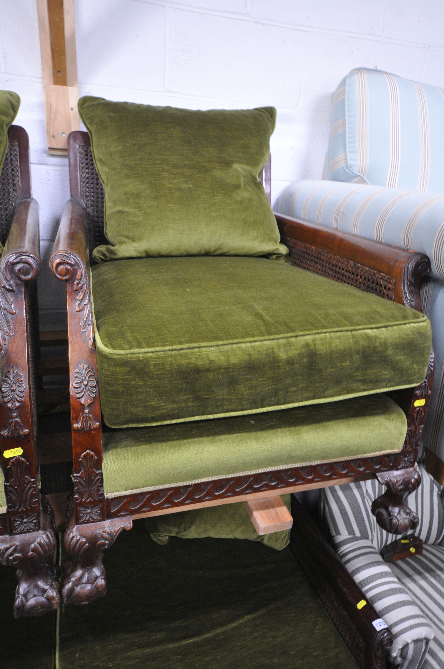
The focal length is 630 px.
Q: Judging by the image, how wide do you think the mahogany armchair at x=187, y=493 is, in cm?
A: 65.5 cm
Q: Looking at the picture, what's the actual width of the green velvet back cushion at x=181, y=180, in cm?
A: 44.1 cm
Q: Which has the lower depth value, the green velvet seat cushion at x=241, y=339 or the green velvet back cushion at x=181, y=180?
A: the green velvet seat cushion
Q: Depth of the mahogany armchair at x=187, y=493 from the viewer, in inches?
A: 43.2 in
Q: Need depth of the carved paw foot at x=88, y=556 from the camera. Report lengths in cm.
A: 104.3 cm
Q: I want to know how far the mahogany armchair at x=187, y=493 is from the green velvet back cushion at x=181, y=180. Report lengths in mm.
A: 692 mm
